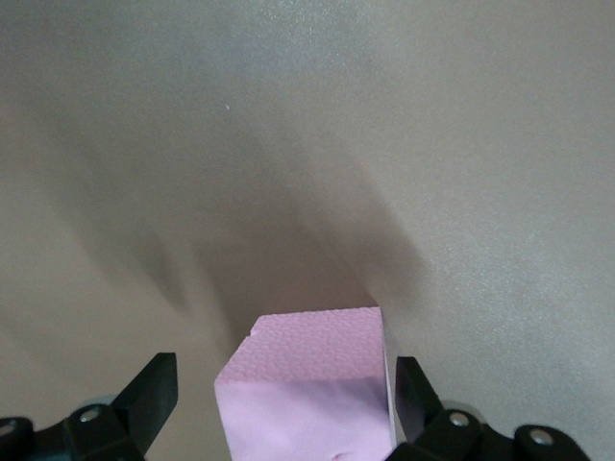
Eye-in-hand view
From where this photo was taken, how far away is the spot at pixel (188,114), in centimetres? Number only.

17.1

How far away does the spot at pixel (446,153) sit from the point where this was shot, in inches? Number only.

6.2

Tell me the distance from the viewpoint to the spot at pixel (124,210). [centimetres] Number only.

18.6

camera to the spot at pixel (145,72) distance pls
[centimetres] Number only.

17.0

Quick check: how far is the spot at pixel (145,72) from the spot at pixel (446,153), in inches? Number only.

5.5

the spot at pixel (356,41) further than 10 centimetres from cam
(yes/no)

Yes

